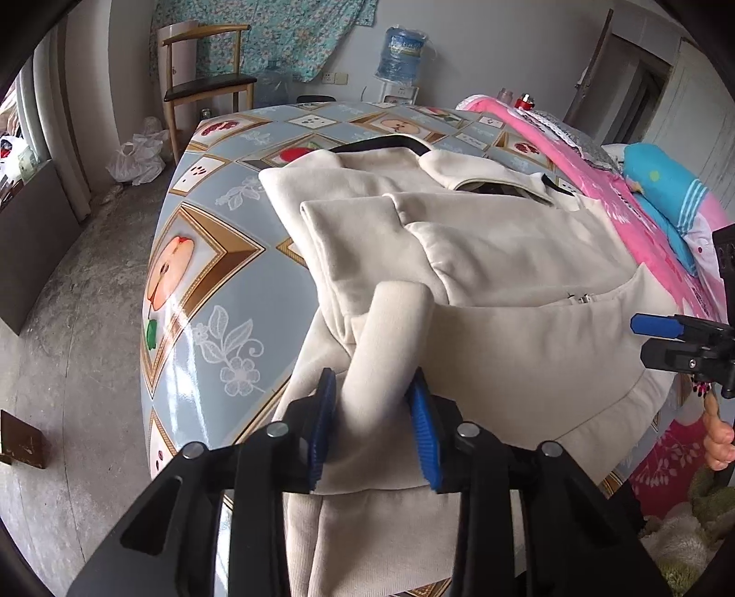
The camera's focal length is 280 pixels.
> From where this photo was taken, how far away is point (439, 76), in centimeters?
I'd say 153.1 cm.
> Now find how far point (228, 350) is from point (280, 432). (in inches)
Somewhere around 3.5 in.
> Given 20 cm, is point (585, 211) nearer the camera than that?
no
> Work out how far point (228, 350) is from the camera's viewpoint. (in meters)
Estimated at 0.146 m.
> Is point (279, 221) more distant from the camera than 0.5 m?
no
